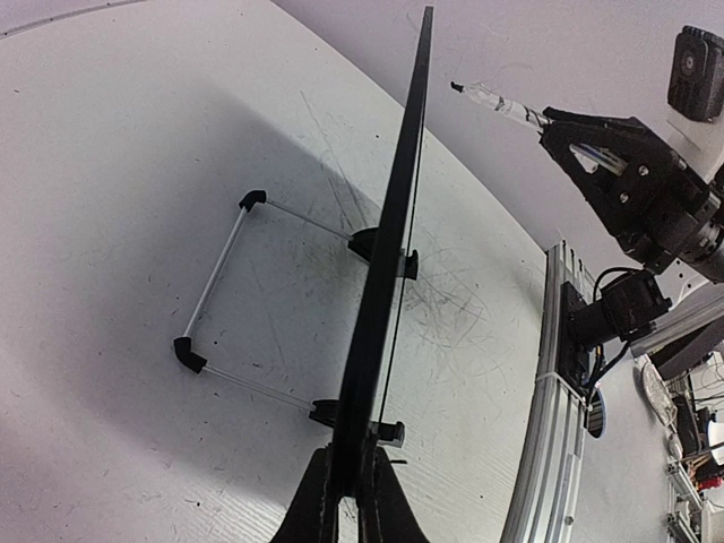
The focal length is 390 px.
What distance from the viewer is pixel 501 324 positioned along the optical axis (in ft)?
1.43

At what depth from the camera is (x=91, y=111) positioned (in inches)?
10.53

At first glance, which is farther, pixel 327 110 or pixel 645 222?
pixel 327 110

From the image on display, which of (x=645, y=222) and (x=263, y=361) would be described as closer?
(x=645, y=222)

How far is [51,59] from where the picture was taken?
0.867 feet

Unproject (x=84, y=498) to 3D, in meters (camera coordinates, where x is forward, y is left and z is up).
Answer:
(0.149, 0.148, -0.129)

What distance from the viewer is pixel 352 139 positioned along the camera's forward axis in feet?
1.48

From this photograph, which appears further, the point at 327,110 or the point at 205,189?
the point at 327,110

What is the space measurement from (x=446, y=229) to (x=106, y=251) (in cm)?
37.4

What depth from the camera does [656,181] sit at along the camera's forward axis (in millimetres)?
174

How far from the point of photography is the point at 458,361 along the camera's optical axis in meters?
0.36

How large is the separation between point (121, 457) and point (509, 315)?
1.436ft

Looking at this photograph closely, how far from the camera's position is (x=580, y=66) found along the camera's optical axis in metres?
0.45

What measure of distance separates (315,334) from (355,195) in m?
0.17

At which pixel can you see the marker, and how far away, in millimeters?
[498, 104], 190 millimeters

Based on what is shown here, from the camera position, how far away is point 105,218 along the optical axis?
238mm

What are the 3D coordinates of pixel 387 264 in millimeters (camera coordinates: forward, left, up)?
(79, -7, 0)

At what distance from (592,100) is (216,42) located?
21.35 inches
